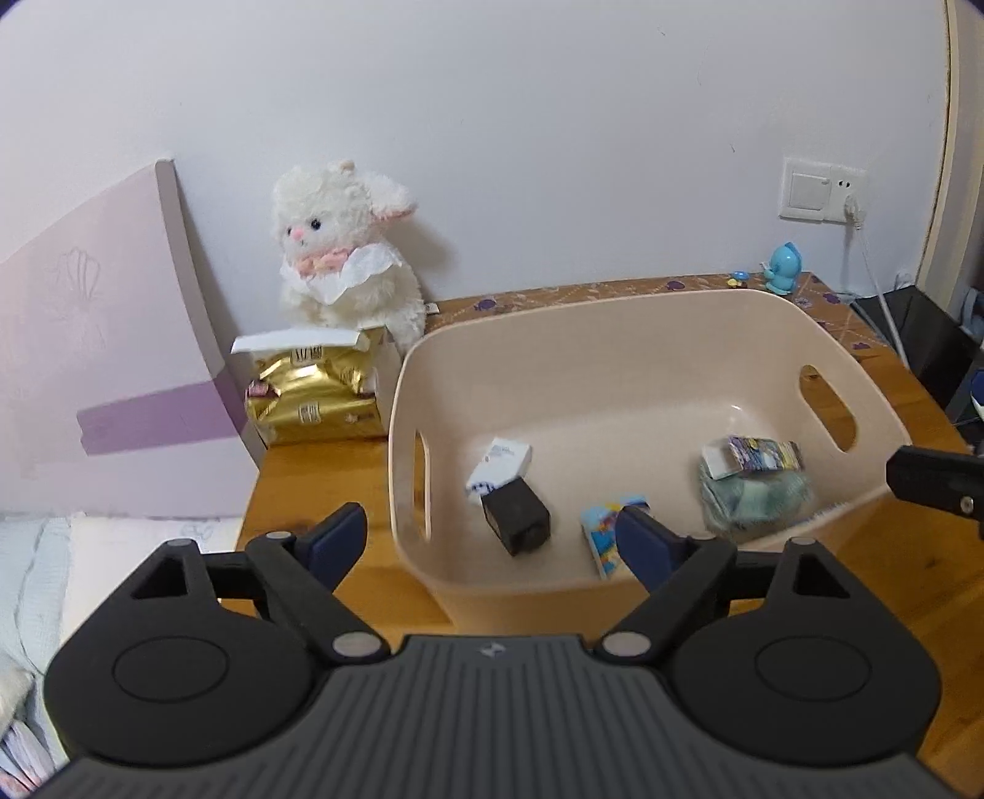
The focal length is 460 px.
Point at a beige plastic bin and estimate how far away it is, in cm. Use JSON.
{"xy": [616, 392], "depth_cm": 37.2}
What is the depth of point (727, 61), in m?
0.389
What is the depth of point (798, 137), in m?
0.446
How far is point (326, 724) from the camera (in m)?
0.042
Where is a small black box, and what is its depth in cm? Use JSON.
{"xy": [517, 514], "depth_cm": 30.3}
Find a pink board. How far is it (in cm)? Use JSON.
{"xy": [121, 409], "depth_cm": 54.8}
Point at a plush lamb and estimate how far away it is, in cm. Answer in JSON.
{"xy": [343, 276], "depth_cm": 42.4}
